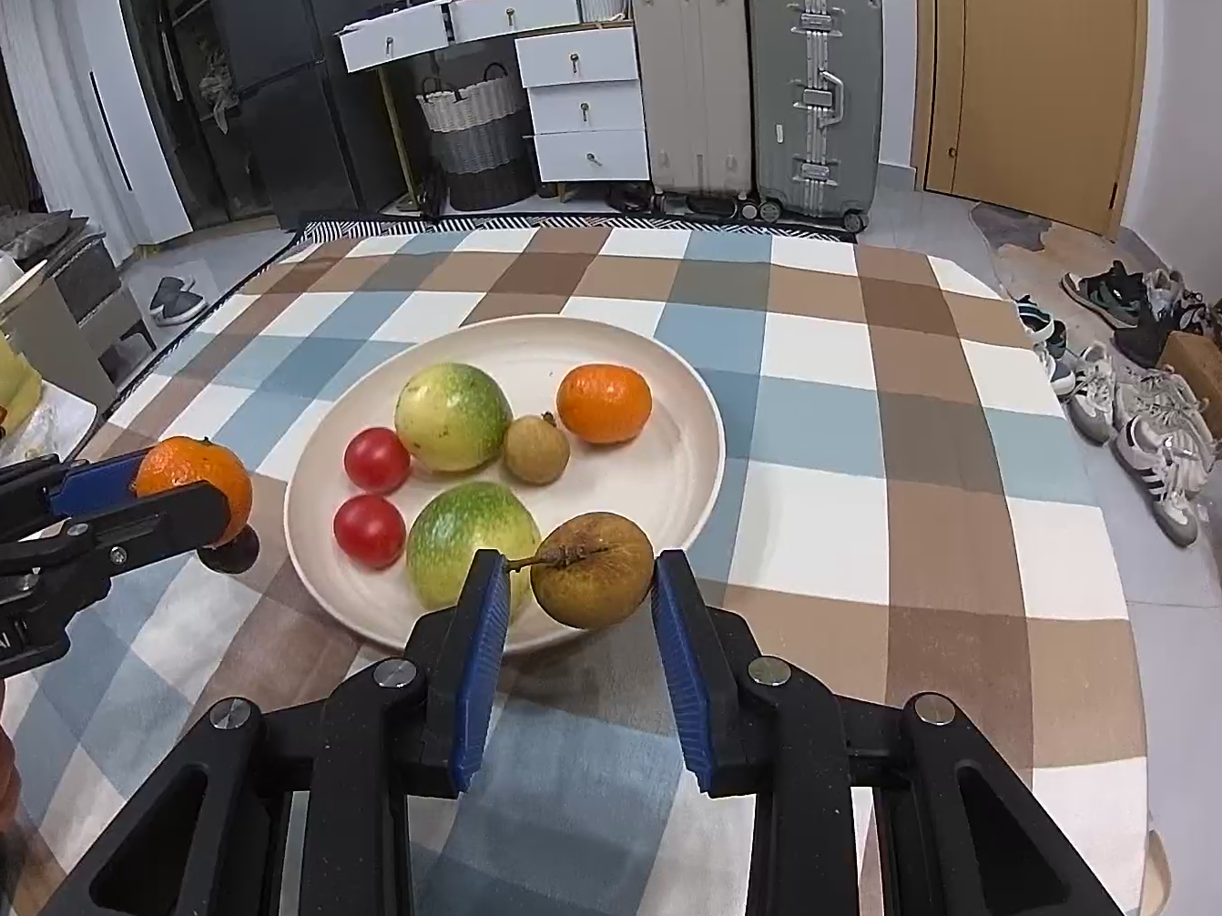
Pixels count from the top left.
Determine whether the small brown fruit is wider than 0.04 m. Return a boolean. false
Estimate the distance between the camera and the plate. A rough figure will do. roughly 0.25 m
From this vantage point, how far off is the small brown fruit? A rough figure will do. roughly 0.11 m
